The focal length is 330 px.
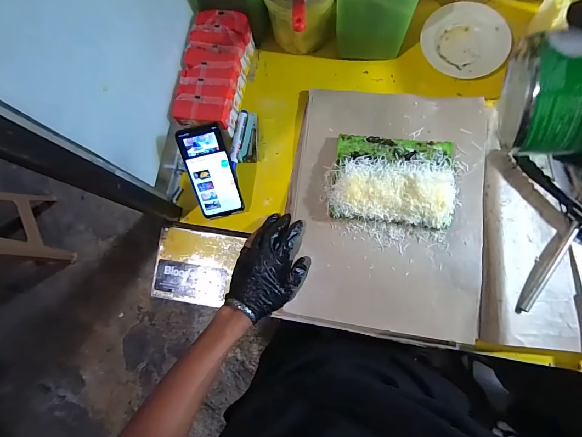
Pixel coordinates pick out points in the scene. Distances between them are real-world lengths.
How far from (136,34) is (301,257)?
394mm

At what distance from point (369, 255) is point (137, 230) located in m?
1.398

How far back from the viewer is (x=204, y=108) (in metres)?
0.529

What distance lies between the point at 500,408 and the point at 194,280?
4.450ft

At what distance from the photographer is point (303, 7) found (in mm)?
496

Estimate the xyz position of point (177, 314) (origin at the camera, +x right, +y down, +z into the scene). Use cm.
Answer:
(-54.5, 46.0, 156.9)

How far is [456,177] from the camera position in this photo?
539mm

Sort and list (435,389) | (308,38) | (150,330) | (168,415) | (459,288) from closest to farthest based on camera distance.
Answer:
(168,415) → (435,389) → (459,288) → (308,38) → (150,330)

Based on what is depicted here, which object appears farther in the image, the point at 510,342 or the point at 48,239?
the point at 48,239

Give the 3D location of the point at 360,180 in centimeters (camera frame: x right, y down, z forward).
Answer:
(11.0, -6.0, 51.4)

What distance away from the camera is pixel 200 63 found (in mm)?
542

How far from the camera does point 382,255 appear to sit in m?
0.525

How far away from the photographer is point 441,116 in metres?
0.568

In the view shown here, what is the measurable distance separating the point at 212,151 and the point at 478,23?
0.528 metres

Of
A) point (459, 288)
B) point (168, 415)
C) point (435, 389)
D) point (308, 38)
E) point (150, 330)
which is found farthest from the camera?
point (150, 330)

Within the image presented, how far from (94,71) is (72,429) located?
1.754 meters

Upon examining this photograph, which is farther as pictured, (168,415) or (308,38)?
(308,38)

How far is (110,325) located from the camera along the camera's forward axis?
1.579 metres

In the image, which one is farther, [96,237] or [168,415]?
[96,237]

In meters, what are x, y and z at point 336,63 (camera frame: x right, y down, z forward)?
(0.087, -0.295, 0.621)

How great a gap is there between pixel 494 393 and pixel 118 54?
160.6 centimetres

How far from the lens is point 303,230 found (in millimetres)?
540

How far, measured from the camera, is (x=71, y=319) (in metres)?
1.509
